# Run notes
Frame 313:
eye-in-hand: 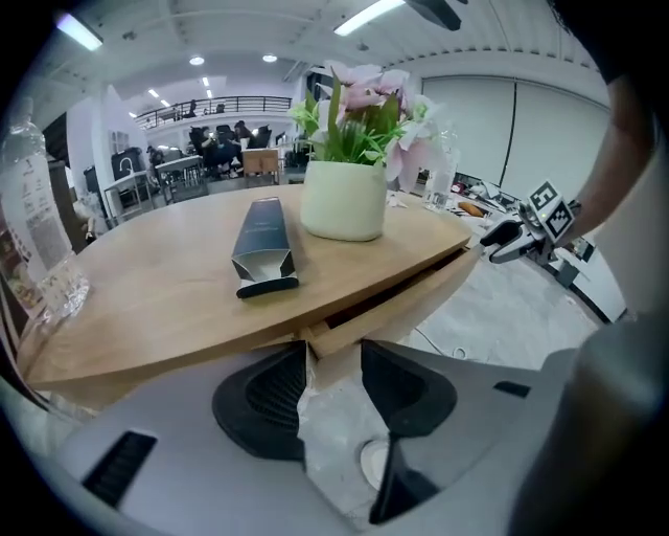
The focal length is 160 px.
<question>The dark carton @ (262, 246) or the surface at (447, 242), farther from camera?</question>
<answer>surface at (447, 242)</answer>
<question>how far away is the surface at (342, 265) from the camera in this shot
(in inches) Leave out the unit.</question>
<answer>5</answer>
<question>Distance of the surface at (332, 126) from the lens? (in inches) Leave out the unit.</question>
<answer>5</answer>
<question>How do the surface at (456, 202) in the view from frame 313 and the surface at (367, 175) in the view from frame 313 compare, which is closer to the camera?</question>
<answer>surface at (367, 175) in the view from frame 313</answer>
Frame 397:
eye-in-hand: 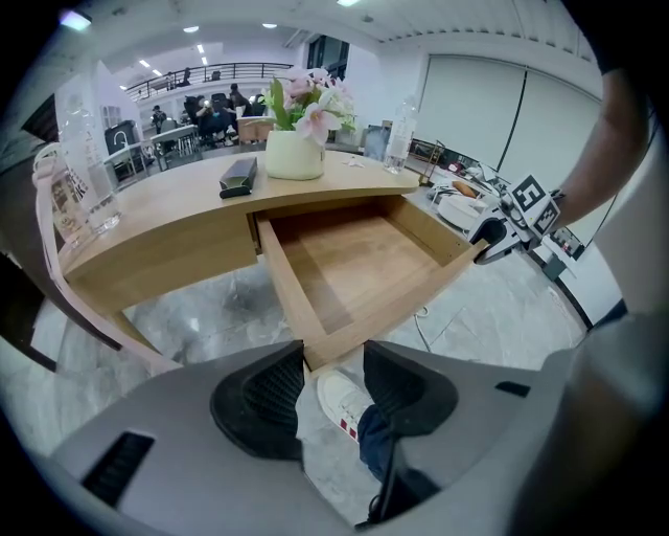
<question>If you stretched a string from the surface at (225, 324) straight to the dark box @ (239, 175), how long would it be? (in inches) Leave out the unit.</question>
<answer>21</answer>
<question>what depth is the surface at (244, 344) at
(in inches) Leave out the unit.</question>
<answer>18</answer>
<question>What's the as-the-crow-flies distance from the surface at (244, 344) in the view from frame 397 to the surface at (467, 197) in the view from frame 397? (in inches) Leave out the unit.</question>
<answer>92</answer>
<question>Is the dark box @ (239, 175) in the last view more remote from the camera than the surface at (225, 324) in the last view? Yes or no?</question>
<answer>No</answer>
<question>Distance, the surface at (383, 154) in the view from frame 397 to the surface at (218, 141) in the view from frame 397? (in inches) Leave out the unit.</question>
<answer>131</answer>
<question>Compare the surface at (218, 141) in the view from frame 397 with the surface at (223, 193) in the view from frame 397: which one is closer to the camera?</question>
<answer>surface at (223, 193) in the view from frame 397</answer>
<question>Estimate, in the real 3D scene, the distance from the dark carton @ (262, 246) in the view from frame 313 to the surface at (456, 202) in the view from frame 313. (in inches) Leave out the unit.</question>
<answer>115</answer>
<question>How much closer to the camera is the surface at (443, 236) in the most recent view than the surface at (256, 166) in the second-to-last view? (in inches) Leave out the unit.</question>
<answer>75</answer>
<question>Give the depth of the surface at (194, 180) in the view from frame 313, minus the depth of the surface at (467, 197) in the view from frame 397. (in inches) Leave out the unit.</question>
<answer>24</answer>
